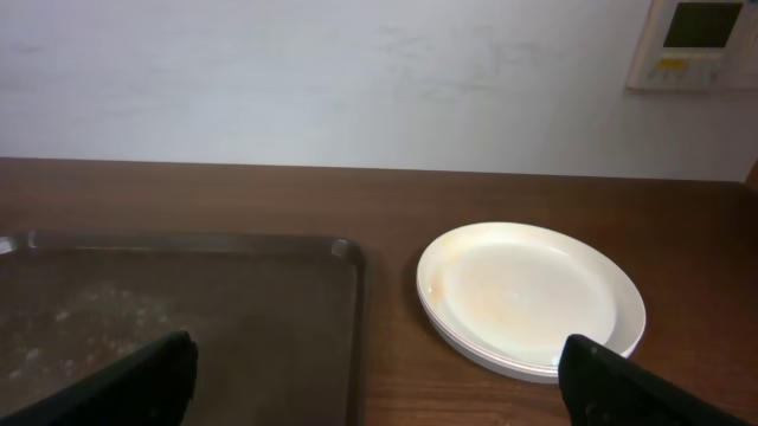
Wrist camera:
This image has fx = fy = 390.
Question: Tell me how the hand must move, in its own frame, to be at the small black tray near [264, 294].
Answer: Left by 10.5 centimeters / down by 14.8 centimeters / forward by 22.2 centimeters

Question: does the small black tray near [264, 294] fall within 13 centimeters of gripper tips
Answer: No

